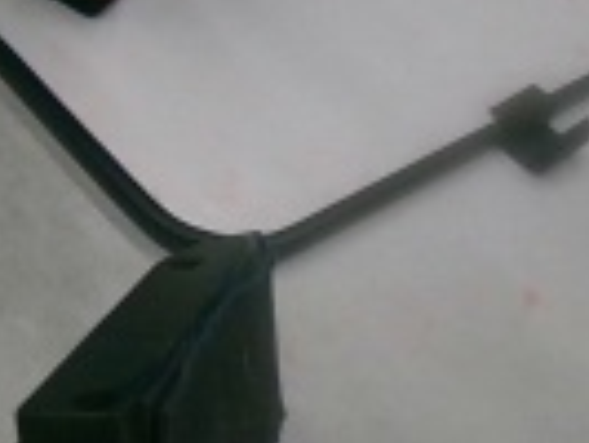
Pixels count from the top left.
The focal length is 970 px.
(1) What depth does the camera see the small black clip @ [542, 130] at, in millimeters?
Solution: The depth is 210 mm.
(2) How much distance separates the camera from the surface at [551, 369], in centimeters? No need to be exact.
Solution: About 17 cm from the camera.
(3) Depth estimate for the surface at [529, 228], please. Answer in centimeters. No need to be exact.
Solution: It's 20 cm away.
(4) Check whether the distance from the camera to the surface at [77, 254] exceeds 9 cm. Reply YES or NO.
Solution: YES
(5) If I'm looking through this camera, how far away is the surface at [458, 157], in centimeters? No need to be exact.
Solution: It's roughly 20 cm from the lens.
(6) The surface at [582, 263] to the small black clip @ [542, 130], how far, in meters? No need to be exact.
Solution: I get 0.03 m.
